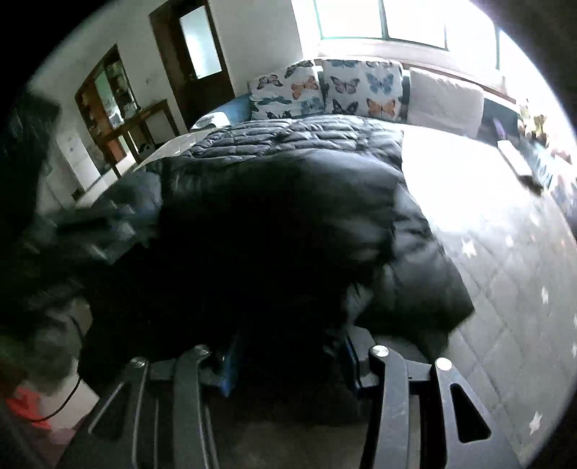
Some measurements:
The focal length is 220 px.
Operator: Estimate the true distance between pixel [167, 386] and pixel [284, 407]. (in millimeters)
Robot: The distance is about 101 mm.
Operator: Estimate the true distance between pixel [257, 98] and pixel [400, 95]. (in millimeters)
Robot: The distance is about 991 mm.
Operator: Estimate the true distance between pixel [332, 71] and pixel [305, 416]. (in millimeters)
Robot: The distance is about 1631 mm.
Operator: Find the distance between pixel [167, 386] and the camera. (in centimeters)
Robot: 5.8 cm, roughly.
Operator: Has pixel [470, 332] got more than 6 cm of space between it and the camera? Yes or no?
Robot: Yes
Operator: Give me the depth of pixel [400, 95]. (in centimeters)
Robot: I'd estimate 103.8 cm.
